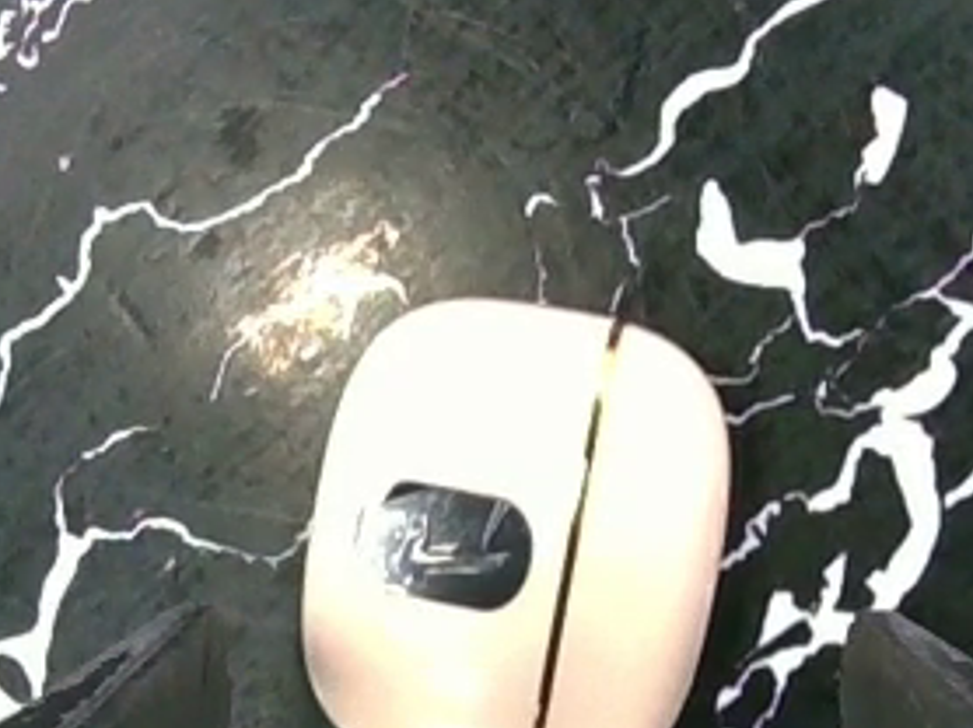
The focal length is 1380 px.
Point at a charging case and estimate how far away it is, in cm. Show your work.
Pixel: (526, 544)
Opposite edges: (317, 508), (713, 583)
Size in pixels = sqrt((713 - 317)^2 + (583 - 508)^2) = 403 px
Actual size: about 4.3 cm
Distance from the camera = focal length * actual size / size in pixels = 1380 * 4.3 / 403 = 14.7 cm
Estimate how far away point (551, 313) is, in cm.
15.2
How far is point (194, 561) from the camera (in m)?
0.172
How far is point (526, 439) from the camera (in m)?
0.144
